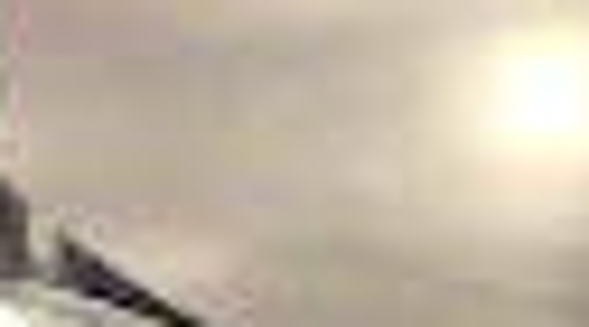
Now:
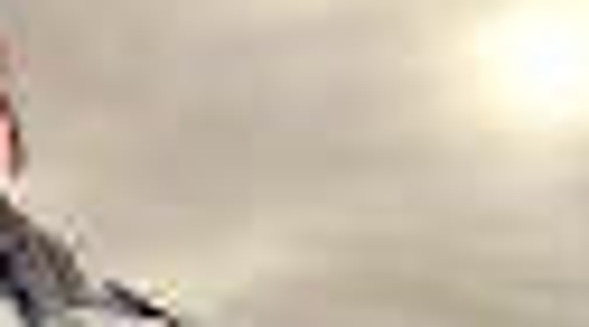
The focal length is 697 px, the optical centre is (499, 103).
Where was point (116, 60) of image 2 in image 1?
[98, 6]
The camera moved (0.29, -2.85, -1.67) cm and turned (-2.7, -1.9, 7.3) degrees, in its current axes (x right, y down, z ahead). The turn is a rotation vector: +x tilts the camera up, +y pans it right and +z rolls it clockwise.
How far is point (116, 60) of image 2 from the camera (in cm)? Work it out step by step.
In image 1: (98, 6)
Lens distortion: too large to triangulate
Estimated depth ~ 56.6 cm
